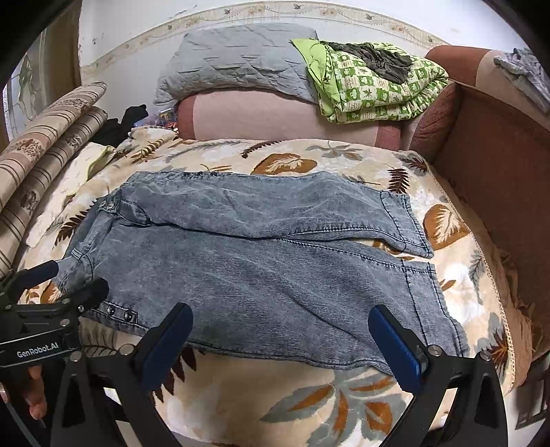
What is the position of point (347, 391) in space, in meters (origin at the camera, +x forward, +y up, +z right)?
(0.162, -0.148, 0.068)

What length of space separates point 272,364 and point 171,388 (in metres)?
0.11

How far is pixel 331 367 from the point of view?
0.18m

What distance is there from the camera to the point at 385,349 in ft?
0.28

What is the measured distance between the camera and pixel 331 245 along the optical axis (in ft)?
0.91

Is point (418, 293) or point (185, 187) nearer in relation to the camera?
point (418, 293)

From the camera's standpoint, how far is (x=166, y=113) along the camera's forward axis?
601 millimetres

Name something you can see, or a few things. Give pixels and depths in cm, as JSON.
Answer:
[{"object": "cuff", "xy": [433, 303], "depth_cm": 21.3}]

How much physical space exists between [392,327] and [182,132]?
2.718 ft

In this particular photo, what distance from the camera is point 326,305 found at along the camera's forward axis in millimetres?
221

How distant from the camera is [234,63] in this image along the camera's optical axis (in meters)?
0.47

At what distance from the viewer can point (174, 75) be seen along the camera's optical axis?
49.4 cm

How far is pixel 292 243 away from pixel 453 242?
30.2 cm

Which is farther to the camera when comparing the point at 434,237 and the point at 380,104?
the point at 380,104

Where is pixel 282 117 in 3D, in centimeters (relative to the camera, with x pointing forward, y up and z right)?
(58.1, 39.3, 1.1)

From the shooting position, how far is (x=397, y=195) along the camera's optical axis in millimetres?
370

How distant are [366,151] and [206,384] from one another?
65.0cm

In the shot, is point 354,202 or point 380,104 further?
point 380,104
